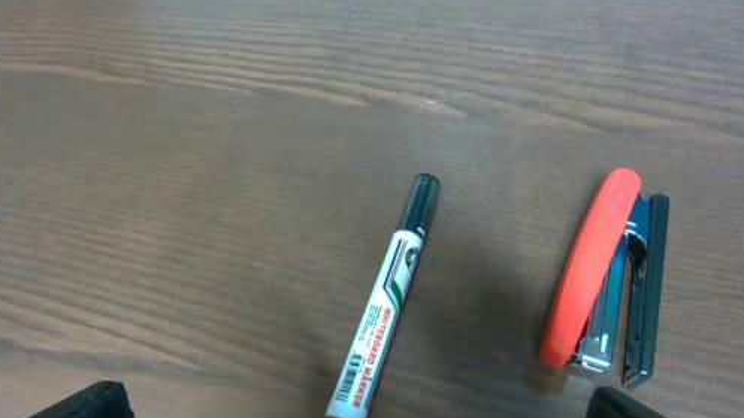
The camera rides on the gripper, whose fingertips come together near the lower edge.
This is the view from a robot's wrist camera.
(1) What distance along the pointing axis separates the jaws from the black-and-white marker pen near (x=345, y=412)? Round it.
Solution: around 7 centimetres
(2) From the tips of the fingers, how far forward along the approach axis is the box cutter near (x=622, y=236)? Round it.
Solution: around 12 centimetres
(3) what's the in-plane offset to the black-and-white marker pen from the tool tip's line
Round it.
Solution: left: 0 centimetres and down: 7 centimetres
(4) Please report the left/right offset of the box cutter from the gripper. Round it.
Solution: right: 12 centimetres
